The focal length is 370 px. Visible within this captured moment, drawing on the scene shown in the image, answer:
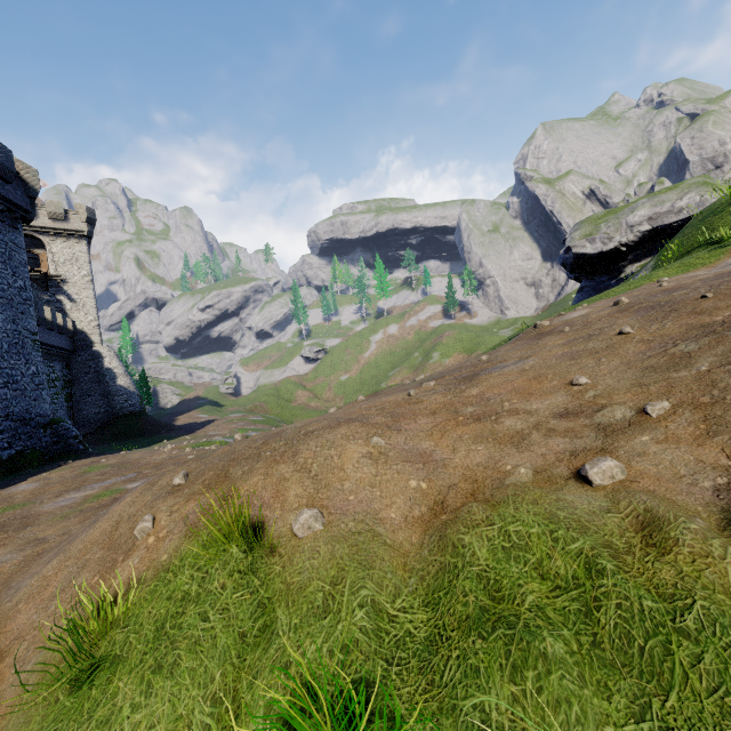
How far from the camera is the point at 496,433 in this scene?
4516 mm

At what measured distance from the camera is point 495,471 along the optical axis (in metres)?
3.89

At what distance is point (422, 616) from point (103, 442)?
40.8 meters

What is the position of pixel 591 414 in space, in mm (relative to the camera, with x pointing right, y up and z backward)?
(2613, -562, -4234)

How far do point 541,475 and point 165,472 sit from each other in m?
5.42

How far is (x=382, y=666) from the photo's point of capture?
2568mm

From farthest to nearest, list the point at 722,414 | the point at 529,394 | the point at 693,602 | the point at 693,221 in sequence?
the point at 693,221 → the point at 529,394 → the point at 722,414 → the point at 693,602

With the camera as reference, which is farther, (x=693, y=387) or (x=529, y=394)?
(x=529, y=394)

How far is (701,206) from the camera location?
71.9ft

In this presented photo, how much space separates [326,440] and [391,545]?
1570 mm

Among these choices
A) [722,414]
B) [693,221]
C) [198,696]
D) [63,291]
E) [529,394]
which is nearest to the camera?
[198,696]

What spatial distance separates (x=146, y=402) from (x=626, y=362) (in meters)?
67.2

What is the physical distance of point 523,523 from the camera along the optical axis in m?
2.91

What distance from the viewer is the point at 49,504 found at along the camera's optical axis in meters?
11.0

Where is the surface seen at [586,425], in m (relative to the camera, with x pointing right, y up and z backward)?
(2.46, -0.67, -4.07)

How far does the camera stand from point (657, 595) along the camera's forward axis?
7.09ft

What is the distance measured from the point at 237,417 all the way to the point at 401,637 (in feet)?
151

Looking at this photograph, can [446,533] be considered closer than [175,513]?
Yes

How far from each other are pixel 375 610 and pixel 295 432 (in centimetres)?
302

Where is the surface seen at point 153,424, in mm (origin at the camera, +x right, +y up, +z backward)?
(-22608, -6277, -39000)

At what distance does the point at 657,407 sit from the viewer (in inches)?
148

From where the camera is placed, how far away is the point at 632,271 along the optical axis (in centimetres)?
2520

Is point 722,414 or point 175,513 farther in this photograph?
point 175,513
